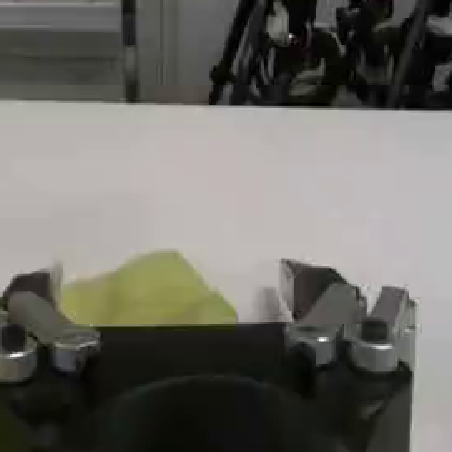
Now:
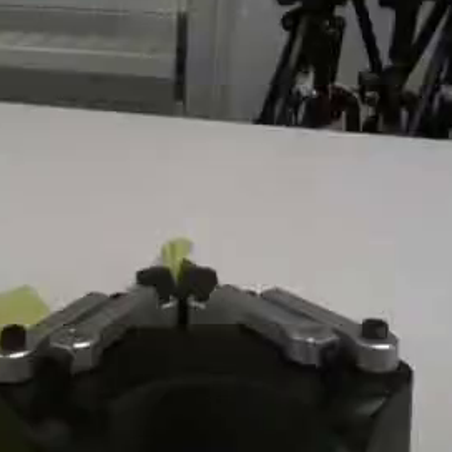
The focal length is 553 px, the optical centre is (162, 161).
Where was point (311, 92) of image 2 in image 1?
[286, 36]
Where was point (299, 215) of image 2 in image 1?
[364, 277]
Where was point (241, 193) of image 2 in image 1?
[263, 241]
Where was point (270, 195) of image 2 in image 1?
[307, 240]
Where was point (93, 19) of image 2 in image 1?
out of view
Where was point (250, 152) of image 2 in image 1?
[257, 156]
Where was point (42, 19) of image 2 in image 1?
out of view
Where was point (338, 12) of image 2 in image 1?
out of view
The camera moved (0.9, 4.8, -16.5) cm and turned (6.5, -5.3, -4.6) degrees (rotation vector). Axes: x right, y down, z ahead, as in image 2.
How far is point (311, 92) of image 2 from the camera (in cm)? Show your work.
Match in image 1: (286, 36)
Lens distortion: small
Without the rotation = (286, 36) rotated by (-6.5, 5.3, 4.6) degrees = (346, 111)
Parallax in x = 346 − 311 = 35 px
Pixels from centre = 346 − 162 = 184 px
Depth = (focal length × move right − pixels from centre × move ahead) ÷ parallax = (553 × 0.9 − 184 × (-16.5)) ÷ 35 = (497.7 − (-3036)) ÷ 35 = 3533.7 ÷ 35 = 101.0 cm
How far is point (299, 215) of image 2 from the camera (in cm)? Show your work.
Match in image 1: (364, 277)
Lens distortion: small
Without the rotation = (364, 277) rotated by (-6.5, 5.3, 4.6) degrees = (419, 370)
Parallax in y = 370 − 215 = 155 px
Pixels from centre = 370 − 161 = 209 px
Depth = (focal length × move down − pixels from centre × move ahead) ÷ parallax = (553 × 4.8 − 209 × (-16.5)) ÷ 155 = (2654.4 − (-3448.5)) ÷ 155 = 6102.9 ÷ 155 = 39.4 cm
